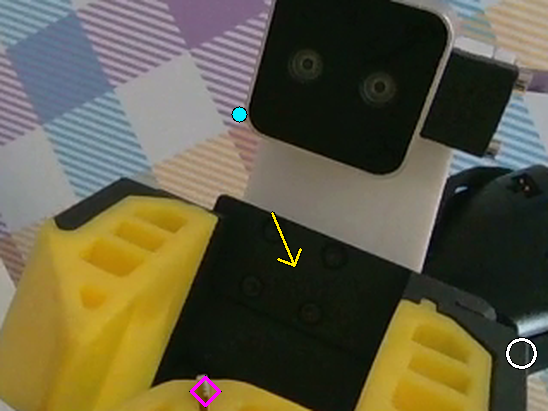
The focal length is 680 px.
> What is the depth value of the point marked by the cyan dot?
It's about 26.4 in away.
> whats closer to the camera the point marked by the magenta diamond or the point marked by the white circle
That would be the point marked by the magenta diamond.
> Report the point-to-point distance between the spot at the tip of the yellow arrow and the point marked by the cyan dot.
roughly 20.2 in
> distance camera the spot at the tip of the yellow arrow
I'd say 6.6 in.
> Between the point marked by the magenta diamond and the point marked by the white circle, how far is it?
I get 3.3 in.
